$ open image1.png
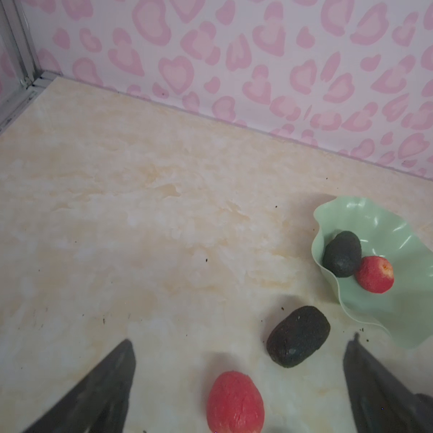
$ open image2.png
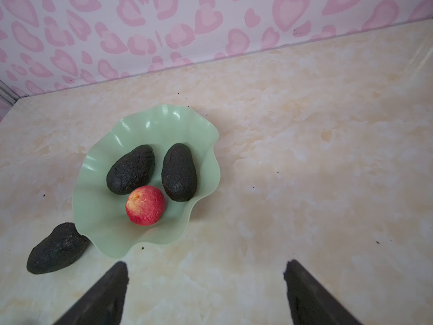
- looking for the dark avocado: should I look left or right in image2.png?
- Left
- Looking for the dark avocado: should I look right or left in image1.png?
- Right
